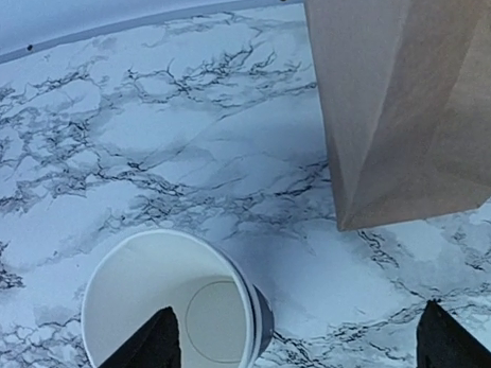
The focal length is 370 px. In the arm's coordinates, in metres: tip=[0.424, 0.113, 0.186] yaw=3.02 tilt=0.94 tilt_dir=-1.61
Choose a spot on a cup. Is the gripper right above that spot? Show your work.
Cup: pixel (160, 268)
Where the gripper would land: (324, 324)
Offset right in the picture ≈ -0.089 m
Offset up in the picture ≈ 0.030 m
Picture right, in the arm's axes = (cos(yaw), sin(yaw)) = (cos(3.02), sin(3.02)) = (-0.993, 0.121)
Picture up, in the arm's axes = (-sin(yaw), cos(yaw)) = (-0.121, -0.993)
Move = offset right × picture right + offset up × picture up = -0.089 × (-0.993, 0.121) + 0.030 × (-0.121, -0.993) = (0.085, -0.041) m
Target = tip + move = (0.424, 0.113) + (0.085, -0.041) = (0.509, 0.072) m
Distance to move = √(0.085² + (-0.041)²) = 0.094 m
Lined up (within 0.02 m)? 0.094 ≥ 0.02, so no
